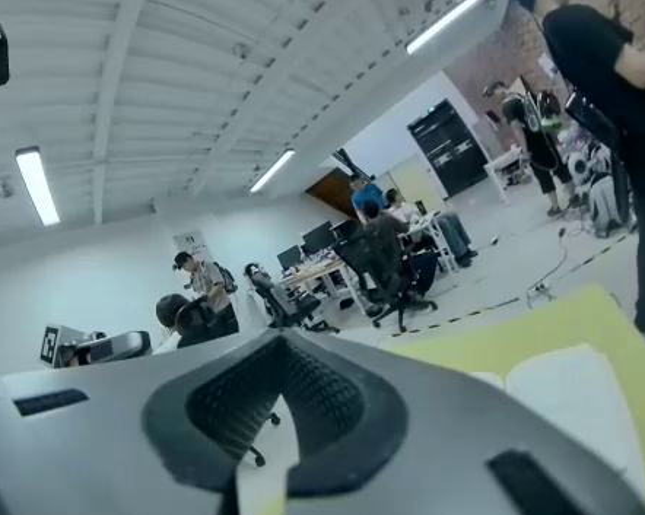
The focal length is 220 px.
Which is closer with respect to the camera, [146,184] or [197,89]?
[197,89]

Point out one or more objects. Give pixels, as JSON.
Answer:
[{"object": "book", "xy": [569, 396]}]

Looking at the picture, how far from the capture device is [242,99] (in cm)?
202.4

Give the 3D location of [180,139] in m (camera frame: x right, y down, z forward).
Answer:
(-1.667, -1.397, 2.040)

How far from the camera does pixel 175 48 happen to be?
3.291 ft

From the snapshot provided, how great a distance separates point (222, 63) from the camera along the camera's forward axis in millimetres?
1404

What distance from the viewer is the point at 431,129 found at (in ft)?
22.849

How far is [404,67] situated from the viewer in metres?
2.713

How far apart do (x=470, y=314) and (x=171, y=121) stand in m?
3.354

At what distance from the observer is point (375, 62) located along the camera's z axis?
2499 mm

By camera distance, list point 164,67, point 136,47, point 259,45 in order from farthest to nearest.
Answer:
point 259,45
point 164,67
point 136,47

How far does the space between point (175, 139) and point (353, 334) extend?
306.4 centimetres

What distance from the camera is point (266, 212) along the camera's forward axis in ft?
15.234

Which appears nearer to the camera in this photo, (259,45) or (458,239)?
(259,45)

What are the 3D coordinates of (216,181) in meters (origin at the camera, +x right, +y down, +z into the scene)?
(-1.913, -1.374, 3.556)

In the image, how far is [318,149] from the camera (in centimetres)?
408.1

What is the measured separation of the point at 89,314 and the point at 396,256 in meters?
3.601

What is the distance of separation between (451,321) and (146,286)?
3542 mm
